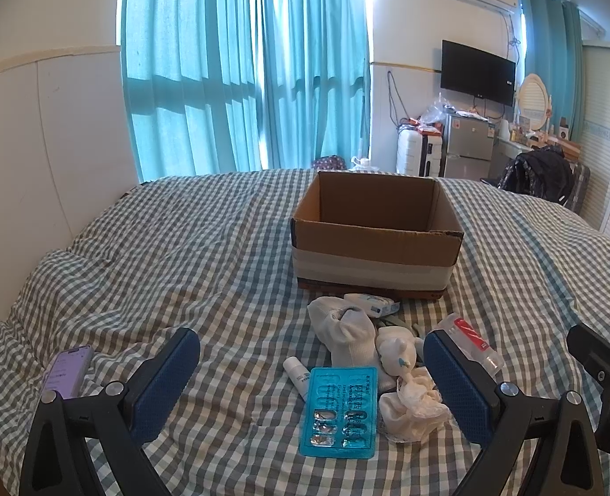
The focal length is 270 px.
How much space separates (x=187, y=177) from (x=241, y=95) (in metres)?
1.244

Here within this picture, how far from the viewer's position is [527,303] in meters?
0.310

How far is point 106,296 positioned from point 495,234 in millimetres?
757

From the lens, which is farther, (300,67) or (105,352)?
(300,67)

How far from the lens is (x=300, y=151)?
2.362 metres

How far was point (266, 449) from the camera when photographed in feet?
0.665

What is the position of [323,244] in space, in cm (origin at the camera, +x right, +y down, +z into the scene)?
(2.3, -0.5, 33.7)

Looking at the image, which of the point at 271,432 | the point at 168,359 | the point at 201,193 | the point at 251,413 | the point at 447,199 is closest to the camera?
the point at 168,359

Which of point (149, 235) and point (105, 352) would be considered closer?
point (105, 352)

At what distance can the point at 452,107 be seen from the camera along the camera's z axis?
1.714 metres

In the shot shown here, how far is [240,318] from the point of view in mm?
357

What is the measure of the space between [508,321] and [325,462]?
0.300 meters

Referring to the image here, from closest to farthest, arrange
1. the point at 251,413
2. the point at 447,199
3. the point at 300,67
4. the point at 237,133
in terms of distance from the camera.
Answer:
the point at 251,413, the point at 447,199, the point at 237,133, the point at 300,67

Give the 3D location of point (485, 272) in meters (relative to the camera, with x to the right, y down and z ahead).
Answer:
(0.292, 0.037, 0.369)

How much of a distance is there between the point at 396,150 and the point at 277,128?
105.0 centimetres

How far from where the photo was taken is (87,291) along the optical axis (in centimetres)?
36.8

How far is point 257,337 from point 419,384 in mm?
211

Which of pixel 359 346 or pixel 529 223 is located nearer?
pixel 359 346

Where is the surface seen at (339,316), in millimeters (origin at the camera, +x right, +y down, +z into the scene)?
(37, 74, 286)

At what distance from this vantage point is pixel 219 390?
25.7 cm

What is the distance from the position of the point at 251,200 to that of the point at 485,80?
7.535 feet

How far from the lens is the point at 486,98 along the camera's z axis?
166.2 centimetres

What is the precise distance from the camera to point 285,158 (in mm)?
2389
